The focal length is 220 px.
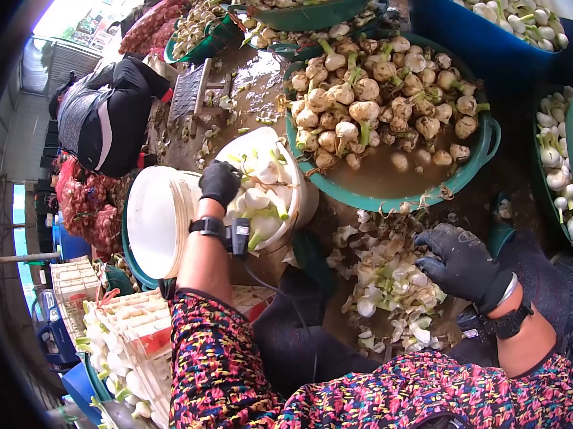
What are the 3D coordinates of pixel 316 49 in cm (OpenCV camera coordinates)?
(7.5, -52.0, 54.6)

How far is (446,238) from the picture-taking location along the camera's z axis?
20.9cm

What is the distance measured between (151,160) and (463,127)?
1.28 metres

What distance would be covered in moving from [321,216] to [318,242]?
3.38 inches

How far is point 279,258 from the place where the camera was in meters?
0.78

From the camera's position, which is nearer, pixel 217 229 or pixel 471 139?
pixel 217 229

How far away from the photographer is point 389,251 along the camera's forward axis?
1.809ft

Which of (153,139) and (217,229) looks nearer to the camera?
(217,229)

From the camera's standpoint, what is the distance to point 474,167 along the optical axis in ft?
1.19

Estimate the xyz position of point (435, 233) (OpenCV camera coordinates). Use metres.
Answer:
(0.183, 0.025, 0.229)

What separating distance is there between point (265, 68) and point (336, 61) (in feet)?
1.61

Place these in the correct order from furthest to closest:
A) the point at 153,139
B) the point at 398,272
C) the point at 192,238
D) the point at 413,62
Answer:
the point at 153,139 > the point at 398,272 > the point at 413,62 > the point at 192,238

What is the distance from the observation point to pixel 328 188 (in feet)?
1.70

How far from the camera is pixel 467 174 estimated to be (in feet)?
1.22

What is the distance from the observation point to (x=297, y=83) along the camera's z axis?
510mm

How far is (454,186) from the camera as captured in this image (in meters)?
0.38

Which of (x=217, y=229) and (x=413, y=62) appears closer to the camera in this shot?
(x=217, y=229)

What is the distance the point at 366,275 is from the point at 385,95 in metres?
0.50

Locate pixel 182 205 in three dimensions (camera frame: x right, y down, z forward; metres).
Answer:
(-0.252, -0.020, 0.490)

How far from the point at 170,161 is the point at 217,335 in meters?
1.10

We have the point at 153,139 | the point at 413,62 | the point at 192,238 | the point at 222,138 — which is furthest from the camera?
the point at 153,139

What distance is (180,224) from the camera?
18.69 inches

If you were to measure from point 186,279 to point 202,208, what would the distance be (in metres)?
0.14
